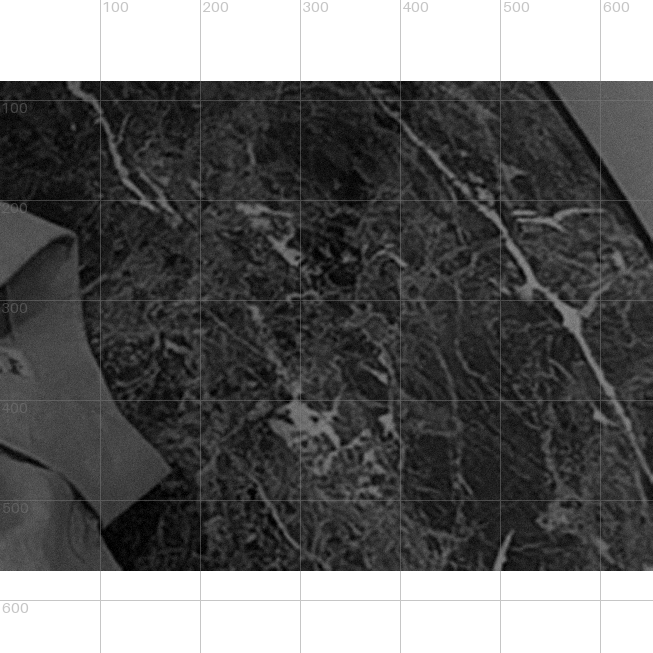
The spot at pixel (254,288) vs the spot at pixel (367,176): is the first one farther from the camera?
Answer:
no
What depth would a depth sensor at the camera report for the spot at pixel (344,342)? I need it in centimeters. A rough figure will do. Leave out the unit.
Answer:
35
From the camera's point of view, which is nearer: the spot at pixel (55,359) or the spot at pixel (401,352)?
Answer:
spot at pixel (55,359)
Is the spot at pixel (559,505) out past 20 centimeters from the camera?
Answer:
yes
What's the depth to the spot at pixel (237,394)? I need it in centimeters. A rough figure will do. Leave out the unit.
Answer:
32
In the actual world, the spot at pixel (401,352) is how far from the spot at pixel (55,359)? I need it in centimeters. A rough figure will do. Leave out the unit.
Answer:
15
